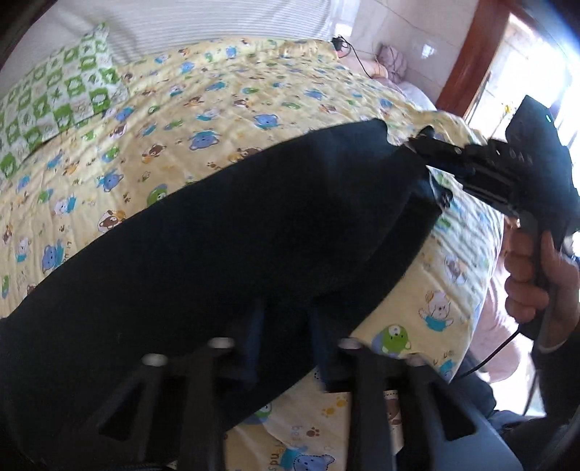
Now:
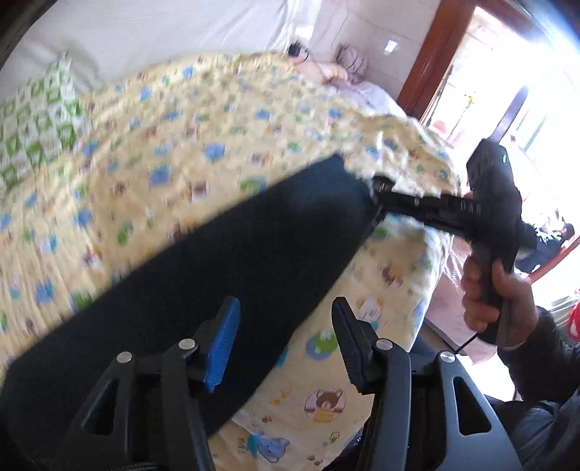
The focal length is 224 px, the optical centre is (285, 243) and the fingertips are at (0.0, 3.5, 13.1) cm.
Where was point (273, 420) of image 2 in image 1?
[321, 434]
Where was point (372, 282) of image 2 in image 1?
[440, 274]
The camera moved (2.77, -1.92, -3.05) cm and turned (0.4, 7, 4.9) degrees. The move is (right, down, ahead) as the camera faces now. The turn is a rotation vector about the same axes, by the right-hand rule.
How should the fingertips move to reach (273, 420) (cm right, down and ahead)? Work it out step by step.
Same point in image 1: (321, 434)
Lens distortion: too large to triangulate
Depth by eye ~ 12.6 cm
Right of the camera ~ -0.9 cm
Down from the camera ~ 12.9 cm
From the fingertips = (right, down, depth) - fingertips = (-0.9, 12.9, 12.6) - (0.0, 3.5, 13.1) = (-0.9, 9.4, -0.5) cm
Would the fingertips close on that exact spot? no
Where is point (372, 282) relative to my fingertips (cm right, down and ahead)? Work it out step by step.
Same point in image 1: (440, 274)
Lens distortion: too large to triangulate
Depth by eye ~ 19.1 cm
Right of the camera ~ 7.9 cm
Down from the camera ~ 3.5 cm
From the fingertips = (right, down, depth) - fingertips = (7.9, 3.5, 19.1) - (0.0, 3.5, 13.1) = (7.9, 0.0, 6.0) cm
Would the fingertips close on that exact spot? no
